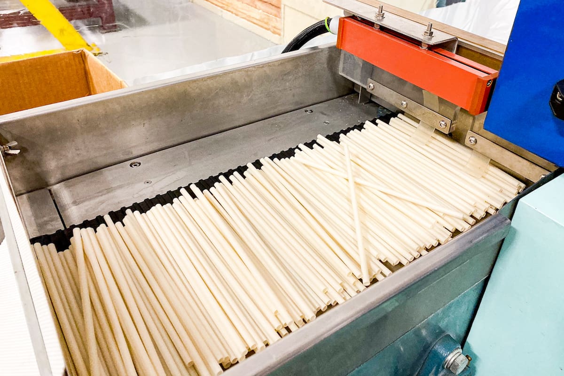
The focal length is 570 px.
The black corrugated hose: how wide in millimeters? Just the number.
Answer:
18
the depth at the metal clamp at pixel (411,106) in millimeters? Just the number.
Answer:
718
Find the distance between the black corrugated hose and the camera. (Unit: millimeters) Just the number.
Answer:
868
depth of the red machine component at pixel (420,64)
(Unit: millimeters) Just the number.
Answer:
646
